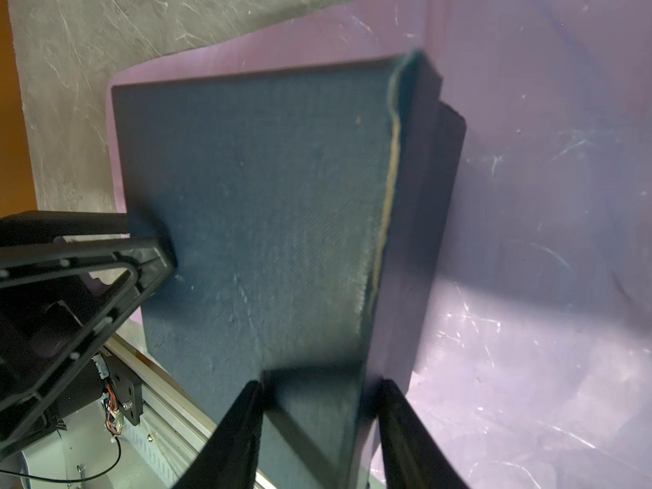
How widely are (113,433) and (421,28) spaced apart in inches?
23.79

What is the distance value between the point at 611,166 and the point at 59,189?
610 millimetres

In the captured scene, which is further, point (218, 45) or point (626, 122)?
point (218, 45)

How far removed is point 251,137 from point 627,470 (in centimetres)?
19.5

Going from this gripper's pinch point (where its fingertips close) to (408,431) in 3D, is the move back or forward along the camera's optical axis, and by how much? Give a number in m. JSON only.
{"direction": "back", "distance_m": 0.025}

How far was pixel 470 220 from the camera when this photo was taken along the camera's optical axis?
0.441ft

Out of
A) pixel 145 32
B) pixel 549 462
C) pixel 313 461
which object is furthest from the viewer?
pixel 145 32

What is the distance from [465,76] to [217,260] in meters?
0.13

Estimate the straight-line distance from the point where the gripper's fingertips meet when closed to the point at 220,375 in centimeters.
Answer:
4.1

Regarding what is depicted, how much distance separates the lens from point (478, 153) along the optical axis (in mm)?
128

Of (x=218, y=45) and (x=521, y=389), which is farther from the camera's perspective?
(x=218, y=45)

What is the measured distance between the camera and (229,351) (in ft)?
0.33

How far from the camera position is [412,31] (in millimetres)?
133

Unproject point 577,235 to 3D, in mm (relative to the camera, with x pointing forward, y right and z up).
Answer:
(116, 104, 4)

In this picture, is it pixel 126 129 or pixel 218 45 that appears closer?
pixel 126 129

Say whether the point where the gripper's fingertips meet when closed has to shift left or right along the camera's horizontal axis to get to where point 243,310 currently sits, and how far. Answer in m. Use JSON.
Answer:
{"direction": "left", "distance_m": 0.025}

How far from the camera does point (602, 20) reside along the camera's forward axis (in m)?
0.10

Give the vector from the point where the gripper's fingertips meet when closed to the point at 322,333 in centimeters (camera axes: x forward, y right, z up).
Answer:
(-2.1, 0.2, 2.5)

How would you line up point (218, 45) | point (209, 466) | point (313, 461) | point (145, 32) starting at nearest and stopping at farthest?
point (209, 466) < point (313, 461) < point (218, 45) < point (145, 32)

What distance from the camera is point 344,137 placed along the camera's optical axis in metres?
0.06

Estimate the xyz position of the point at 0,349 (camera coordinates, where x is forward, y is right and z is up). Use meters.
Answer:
(0.095, -0.115, -0.035)

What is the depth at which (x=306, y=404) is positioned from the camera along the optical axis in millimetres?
83

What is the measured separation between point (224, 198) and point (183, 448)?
36.6cm

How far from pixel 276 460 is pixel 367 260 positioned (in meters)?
0.08

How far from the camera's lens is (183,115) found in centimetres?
9.3

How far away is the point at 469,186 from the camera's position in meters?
0.13

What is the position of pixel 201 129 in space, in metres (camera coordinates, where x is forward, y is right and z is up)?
(0.089, -0.041, 0.036)
